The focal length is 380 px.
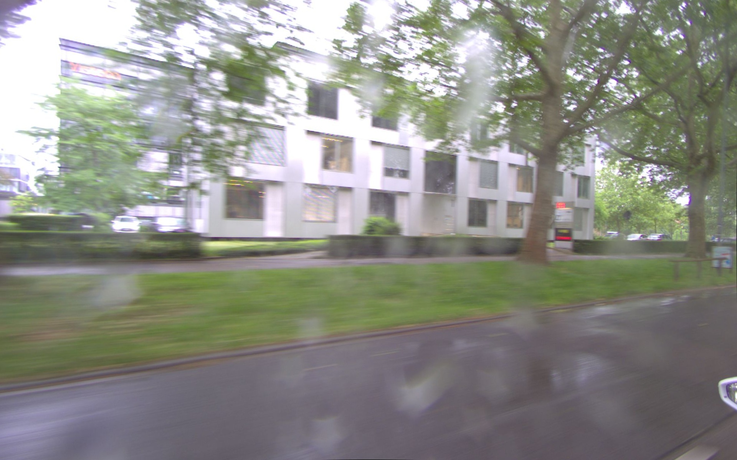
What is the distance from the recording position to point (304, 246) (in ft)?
53.8

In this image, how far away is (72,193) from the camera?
3077 cm

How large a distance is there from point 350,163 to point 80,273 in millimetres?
20619

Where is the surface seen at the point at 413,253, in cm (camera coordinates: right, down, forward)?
(174, 83, 1555)

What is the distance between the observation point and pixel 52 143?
3459 cm

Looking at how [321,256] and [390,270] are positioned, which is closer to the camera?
[390,270]

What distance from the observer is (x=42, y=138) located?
32.6 metres

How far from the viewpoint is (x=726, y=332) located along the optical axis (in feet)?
18.8

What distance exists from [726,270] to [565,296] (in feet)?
36.6

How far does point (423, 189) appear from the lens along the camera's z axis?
3038cm

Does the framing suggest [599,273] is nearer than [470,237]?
Yes

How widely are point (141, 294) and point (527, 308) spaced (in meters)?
7.33

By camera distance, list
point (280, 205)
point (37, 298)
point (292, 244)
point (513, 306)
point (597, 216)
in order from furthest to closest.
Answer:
point (597, 216), point (280, 205), point (292, 244), point (513, 306), point (37, 298)

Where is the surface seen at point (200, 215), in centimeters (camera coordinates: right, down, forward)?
(-1080, -104, 2394)

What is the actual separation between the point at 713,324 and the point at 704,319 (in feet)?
2.04

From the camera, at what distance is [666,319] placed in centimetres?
657

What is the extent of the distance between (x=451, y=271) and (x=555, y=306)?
298 cm

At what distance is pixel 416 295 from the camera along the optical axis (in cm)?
760

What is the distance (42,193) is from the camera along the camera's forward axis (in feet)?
105

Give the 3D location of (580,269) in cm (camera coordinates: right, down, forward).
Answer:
(683, 115, 1235)

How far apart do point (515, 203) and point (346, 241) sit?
29099 mm

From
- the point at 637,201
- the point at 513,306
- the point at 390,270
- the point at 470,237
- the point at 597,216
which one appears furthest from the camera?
the point at 637,201
